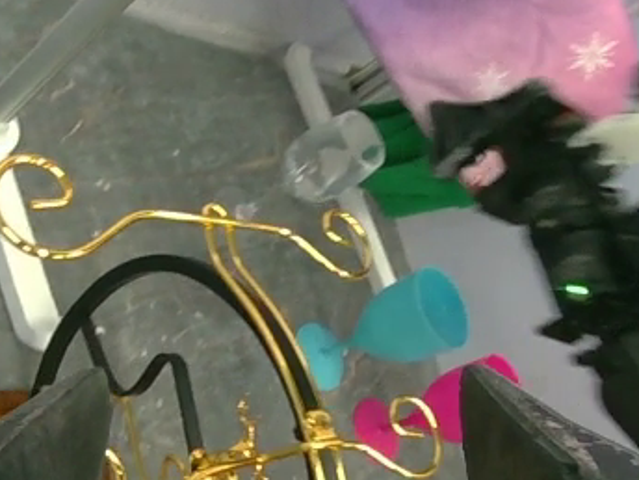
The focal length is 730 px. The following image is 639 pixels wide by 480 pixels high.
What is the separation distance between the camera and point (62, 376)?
0.551 metres

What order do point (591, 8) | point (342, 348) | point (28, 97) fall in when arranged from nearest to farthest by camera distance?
point (28, 97) < point (591, 8) < point (342, 348)

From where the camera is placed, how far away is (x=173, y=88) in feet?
2.569

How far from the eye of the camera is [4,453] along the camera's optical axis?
9.5 cm

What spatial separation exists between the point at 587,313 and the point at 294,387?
9.00 inches

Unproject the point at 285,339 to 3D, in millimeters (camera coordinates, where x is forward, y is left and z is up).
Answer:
(345, 17, -48)

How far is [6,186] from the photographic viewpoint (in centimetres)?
56.3

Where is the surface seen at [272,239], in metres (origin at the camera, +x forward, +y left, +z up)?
(0.804, 0.053, 0.000)

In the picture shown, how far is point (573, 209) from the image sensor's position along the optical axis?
1.593 ft

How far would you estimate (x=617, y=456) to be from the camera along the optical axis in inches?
3.79

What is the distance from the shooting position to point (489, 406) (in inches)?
4.90

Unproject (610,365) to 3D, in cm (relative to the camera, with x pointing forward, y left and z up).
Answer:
(45.0, -18.0, -7.8)

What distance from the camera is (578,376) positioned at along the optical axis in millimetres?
869

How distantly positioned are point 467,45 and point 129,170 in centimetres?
34.1

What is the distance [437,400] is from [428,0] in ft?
1.252

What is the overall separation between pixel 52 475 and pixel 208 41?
0.800 m

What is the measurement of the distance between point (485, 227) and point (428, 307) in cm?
27.9

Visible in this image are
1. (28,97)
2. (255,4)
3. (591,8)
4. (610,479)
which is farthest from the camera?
(255,4)

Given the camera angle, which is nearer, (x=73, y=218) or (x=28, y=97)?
(x=28, y=97)

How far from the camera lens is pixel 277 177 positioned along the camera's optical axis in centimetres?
85.7

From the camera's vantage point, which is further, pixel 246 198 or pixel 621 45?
pixel 246 198

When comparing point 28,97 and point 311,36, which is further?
point 311,36

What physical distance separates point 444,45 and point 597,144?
25.0 centimetres
